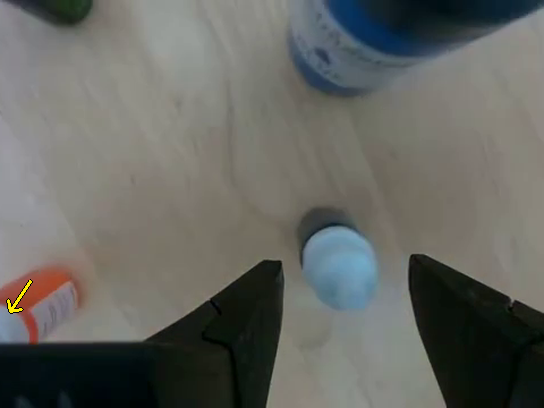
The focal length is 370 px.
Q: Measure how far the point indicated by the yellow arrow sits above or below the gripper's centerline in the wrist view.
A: Down by 0.5 centimetres
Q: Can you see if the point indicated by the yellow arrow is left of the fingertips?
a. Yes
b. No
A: a
